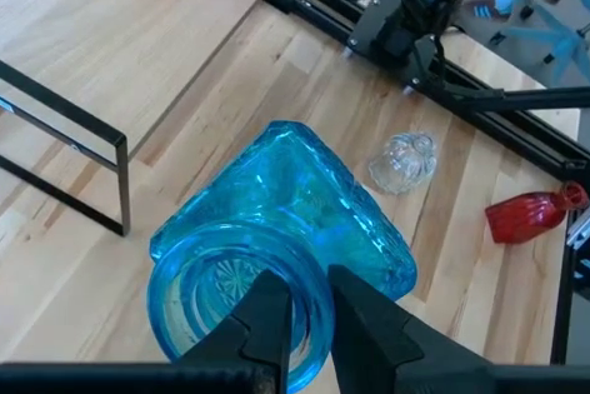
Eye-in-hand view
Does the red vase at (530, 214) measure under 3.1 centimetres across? No
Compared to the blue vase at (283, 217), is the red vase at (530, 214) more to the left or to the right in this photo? Right
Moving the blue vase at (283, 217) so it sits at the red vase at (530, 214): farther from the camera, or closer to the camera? Farther
